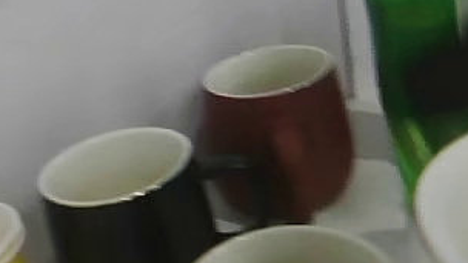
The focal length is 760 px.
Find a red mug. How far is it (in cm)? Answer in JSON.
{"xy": [273, 100], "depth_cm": 43.3}
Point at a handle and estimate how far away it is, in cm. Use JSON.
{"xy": [214, 166], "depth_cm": 40.4}
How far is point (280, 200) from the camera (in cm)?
44.1
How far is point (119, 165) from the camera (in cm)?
42.5
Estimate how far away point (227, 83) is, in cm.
48.7
